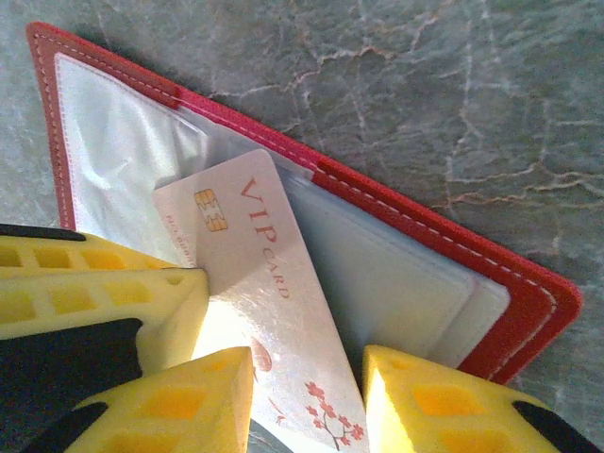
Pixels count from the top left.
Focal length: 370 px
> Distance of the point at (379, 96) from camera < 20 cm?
Yes.
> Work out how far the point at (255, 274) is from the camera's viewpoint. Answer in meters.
I'd estimate 0.100 m.
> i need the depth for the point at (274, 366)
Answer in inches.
It's roughly 4.4 in from the lens.
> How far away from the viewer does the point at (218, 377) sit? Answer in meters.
About 0.073 m.
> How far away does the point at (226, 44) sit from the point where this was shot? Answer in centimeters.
8.6 cm or so.
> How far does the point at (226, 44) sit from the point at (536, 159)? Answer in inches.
Just about 2.8 in.
